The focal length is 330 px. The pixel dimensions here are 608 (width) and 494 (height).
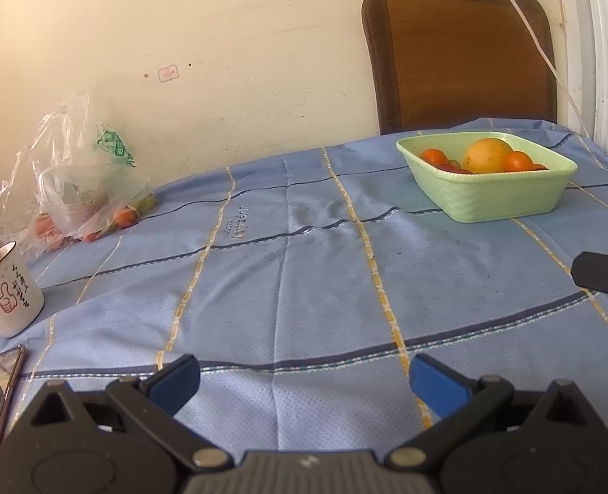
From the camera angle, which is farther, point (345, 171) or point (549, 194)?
point (345, 171)

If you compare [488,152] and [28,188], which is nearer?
[488,152]

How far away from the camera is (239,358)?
202 mm

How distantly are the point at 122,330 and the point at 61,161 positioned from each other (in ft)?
1.26

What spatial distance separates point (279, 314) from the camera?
23.1 centimetres

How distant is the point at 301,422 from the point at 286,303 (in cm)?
9.8

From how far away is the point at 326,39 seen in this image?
451 mm

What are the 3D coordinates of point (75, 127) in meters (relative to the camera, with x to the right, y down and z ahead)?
(-0.378, -0.210, 0.436)

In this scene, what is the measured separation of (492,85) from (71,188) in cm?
70.1

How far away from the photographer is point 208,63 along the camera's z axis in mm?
460

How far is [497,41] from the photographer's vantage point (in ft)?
1.38

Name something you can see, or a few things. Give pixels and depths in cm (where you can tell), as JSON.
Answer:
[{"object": "blue striped cloth", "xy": [301, 263], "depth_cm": 28.1}, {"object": "large yellow-orange fruit", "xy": [487, 154], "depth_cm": 30.0}, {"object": "light green basket", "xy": [498, 196], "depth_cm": 26.2}, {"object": "white mug", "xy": [5, 292]}, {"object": "clear plastic bag", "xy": [77, 187]}]

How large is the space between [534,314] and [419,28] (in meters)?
0.46

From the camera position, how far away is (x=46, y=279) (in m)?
0.38

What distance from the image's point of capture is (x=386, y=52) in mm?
444

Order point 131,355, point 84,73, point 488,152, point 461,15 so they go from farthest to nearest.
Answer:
point 84,73
point 461,15
point 488,152
point 131,355

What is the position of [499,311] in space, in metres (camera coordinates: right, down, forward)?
(0.129, 0.040, 0.190)

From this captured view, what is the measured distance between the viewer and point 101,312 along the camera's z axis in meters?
0.27
